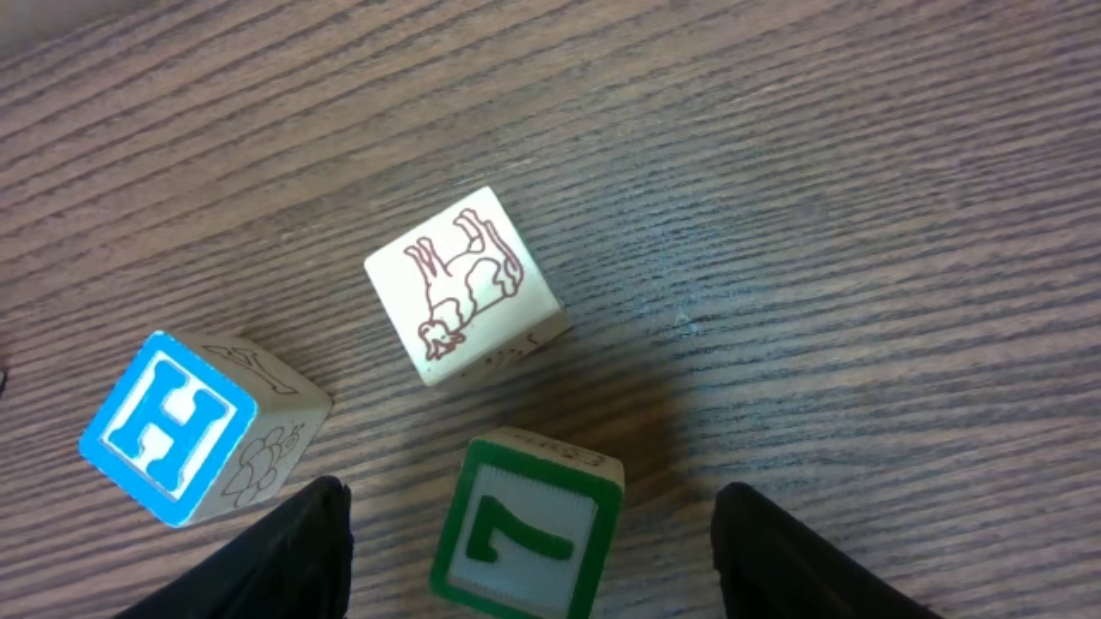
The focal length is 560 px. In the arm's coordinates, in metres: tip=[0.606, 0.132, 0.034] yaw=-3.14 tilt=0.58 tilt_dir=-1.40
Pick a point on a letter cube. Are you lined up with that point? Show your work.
Letter cube: pixel (472, 303)
Where the gripper would land: (546, 506)
Gap right in the image ≈ -0.014 m
Gap up in the image ≈ 0.037 m
Image right, in the arm's axes = (cos(yaw), sin(yaw)) = (cos(-3.14), sin(-3.14)) = (-1.000, -0.002)
Image up, in the arm's axes = (-sin(yaw), cos(yaw)) = (0.002, -1.000)
Move = gap right × image right + gap up × image up = -0.014 × (-1.000, -0.002) + 0.037 × (0.002, -1.000) = (0.014, -0.037) m
New position = tip + move = (0.606, 0.132) + (0.014, -0.037) = (0.620, 0.095) m
Length of the move = √(0.014² + (-0.037)²) = 0.040 m
Lined up (within 0.02 m)? 0.040 ≥ 0.02, so no
